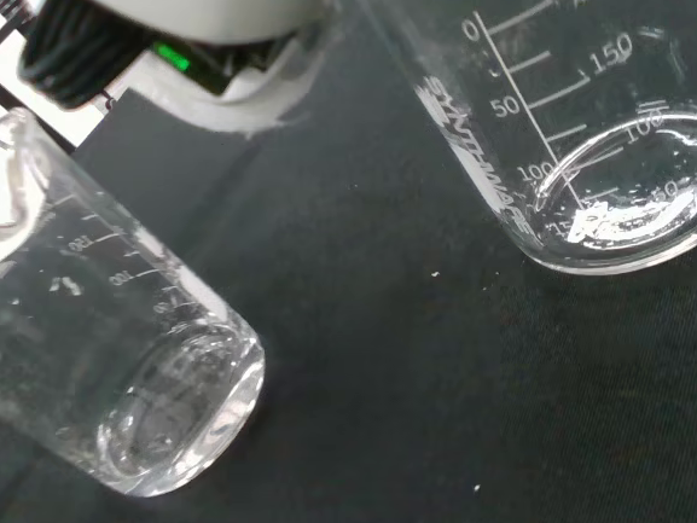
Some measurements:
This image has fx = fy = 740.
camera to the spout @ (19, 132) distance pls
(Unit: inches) Relative to the camera, the spout @ (19, 132) sits at a depth of 7.0 inches.
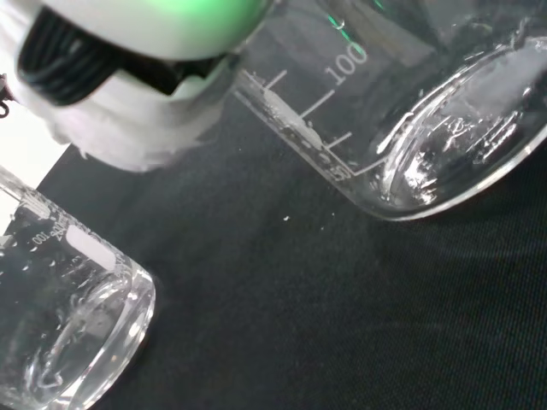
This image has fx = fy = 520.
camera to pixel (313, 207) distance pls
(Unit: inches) Relative to the camera, pixel (313, 207) sits at a depth of 6.8 inches.
